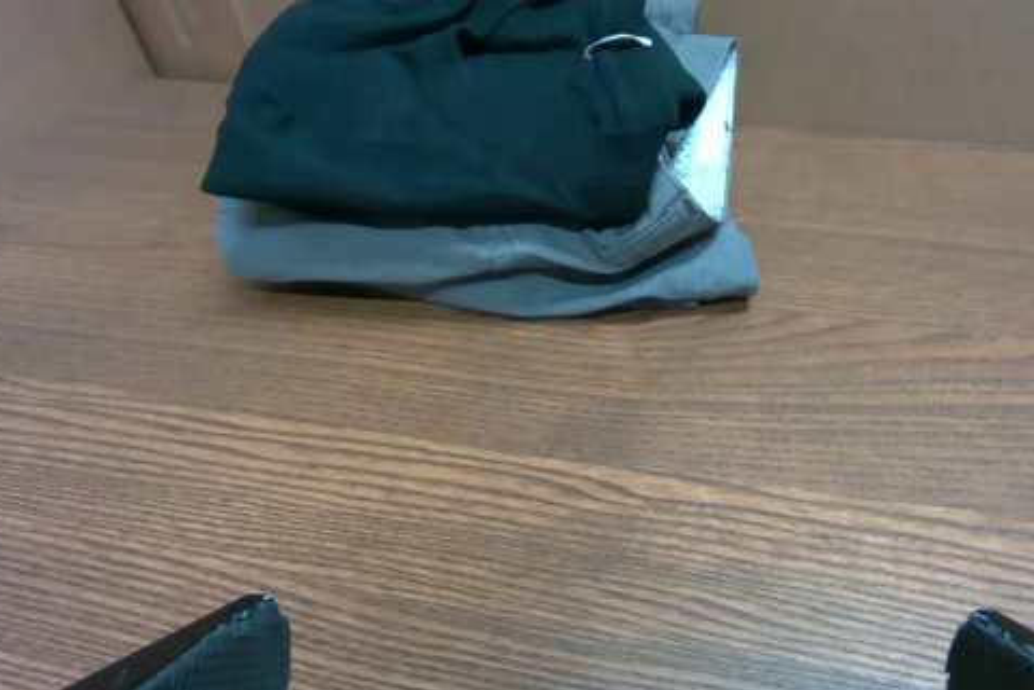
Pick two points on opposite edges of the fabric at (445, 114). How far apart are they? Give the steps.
Real span ≈ 21.6 cm
Edge pixels: (227, 114), (696, 114)
Span in the image = 696 − 227 = 469 px
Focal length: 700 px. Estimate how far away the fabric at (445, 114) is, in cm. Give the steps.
Distance = focal length × real span / span in the image = 700 × 21.6 / 469 = 32.2 cm
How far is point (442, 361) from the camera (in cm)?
32.8
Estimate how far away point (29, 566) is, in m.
0.241
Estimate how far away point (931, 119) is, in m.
0.520
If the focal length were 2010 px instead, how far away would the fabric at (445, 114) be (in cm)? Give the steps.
Distance = focal length × real span / span in the image = 2010 × 21.6 / 469 = 92.6 cm
